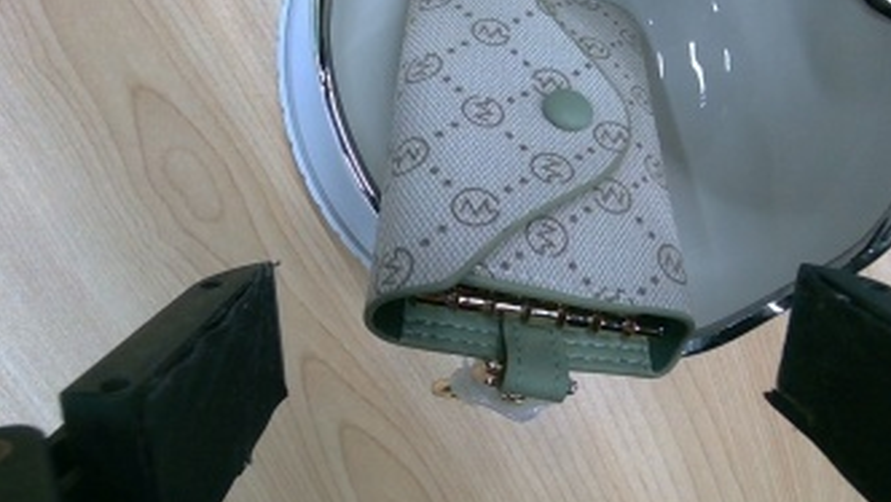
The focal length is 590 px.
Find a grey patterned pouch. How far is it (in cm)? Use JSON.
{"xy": [530, 280], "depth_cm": 10.2}
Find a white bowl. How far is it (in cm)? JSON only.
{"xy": [817, 30], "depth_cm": 13.5}
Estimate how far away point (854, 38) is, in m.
0.13
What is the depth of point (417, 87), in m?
0.12
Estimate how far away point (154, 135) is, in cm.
17.5
